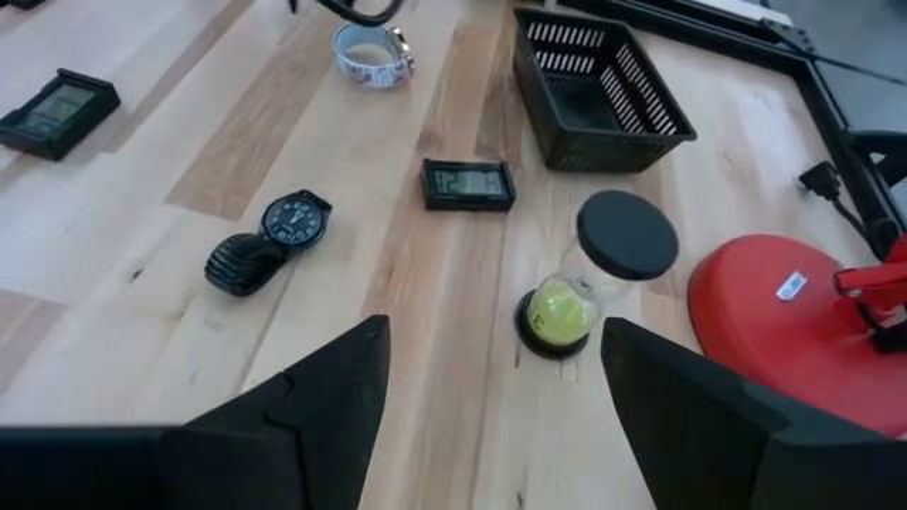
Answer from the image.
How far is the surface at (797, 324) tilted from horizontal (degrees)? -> 2 degrees.
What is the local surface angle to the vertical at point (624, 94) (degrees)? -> 11 degrees.
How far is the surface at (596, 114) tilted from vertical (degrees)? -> 88 degrees.
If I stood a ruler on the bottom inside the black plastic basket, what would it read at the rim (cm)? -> 5 cm.
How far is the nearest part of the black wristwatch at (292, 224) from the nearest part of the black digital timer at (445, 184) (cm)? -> 6 cm.
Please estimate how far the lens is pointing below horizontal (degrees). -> 54 degrees.
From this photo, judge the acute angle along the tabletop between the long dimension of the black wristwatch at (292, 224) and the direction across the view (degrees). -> 60 degrees.
